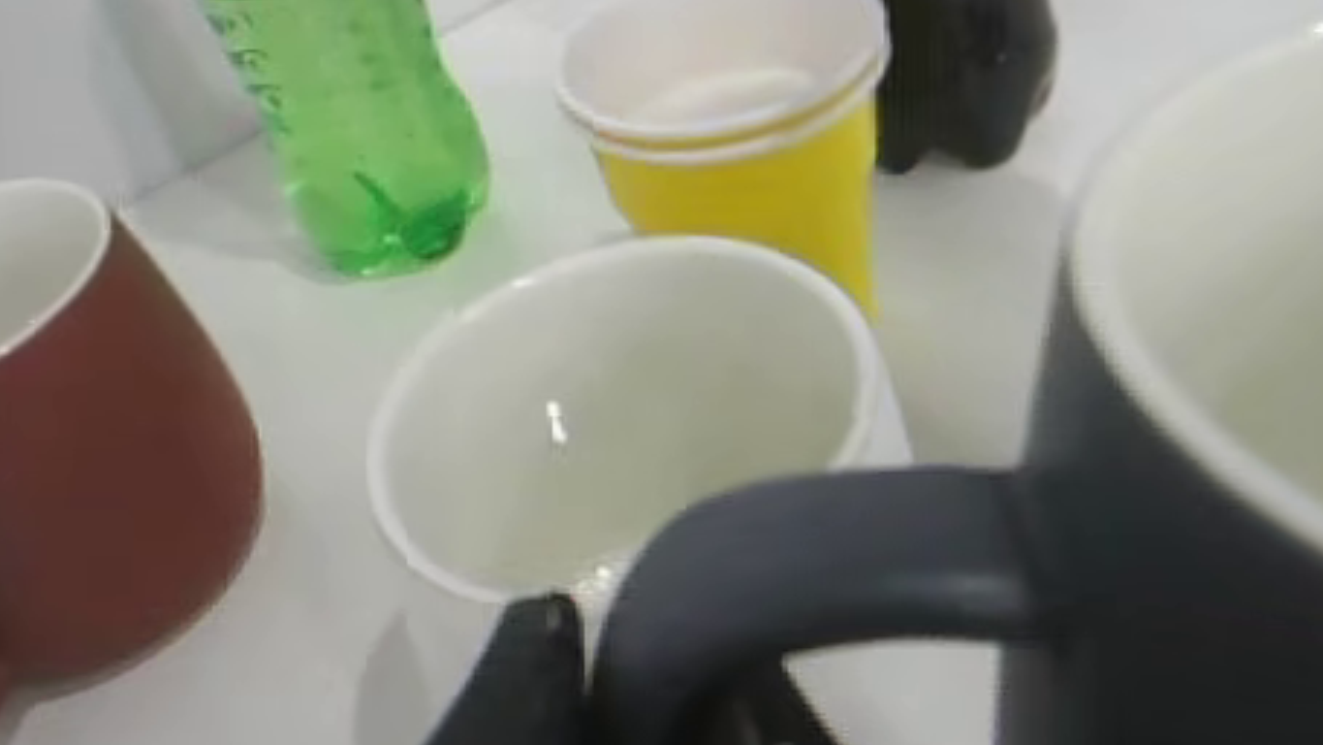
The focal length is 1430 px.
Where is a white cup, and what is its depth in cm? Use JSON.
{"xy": [623, 417], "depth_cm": 25.8}
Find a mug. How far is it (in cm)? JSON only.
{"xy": [1289, 548], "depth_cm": 6.8}
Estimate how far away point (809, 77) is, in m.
0.32
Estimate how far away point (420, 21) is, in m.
0.39
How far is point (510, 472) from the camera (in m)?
0.24
